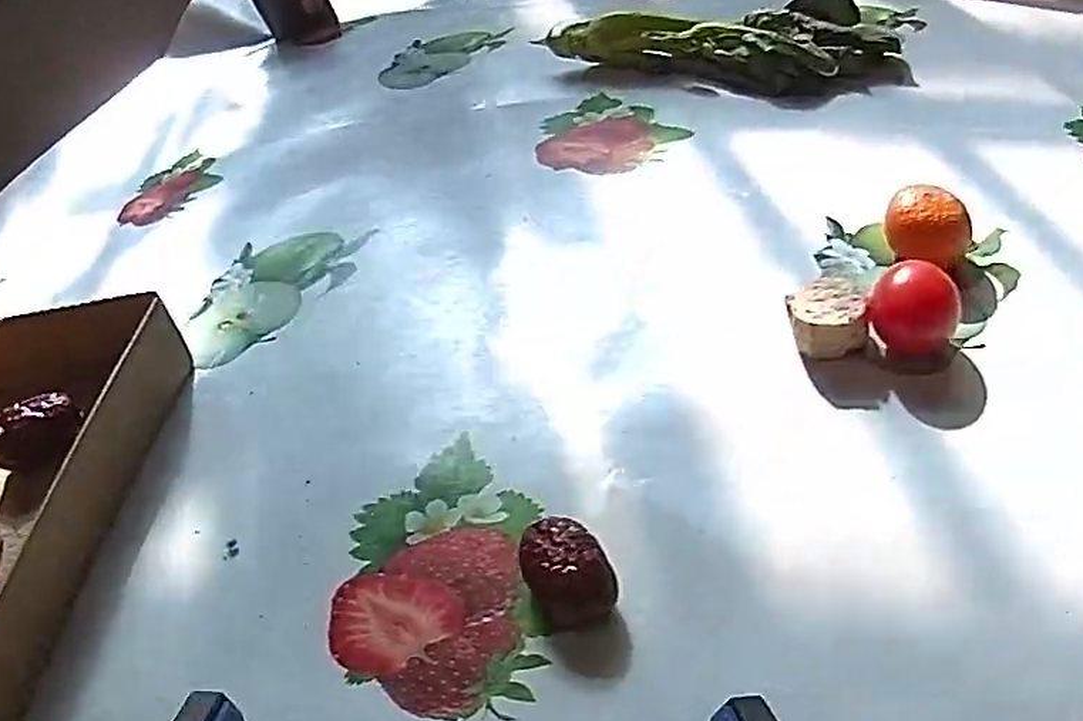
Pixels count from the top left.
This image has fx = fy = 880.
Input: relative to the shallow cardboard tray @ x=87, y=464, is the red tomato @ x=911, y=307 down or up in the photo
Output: Up
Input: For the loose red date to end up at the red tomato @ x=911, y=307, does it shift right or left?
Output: Right
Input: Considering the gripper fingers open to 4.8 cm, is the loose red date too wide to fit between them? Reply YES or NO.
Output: NO
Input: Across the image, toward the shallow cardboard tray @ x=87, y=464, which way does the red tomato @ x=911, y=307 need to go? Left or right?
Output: Left
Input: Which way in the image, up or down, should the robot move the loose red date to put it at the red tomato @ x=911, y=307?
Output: Up
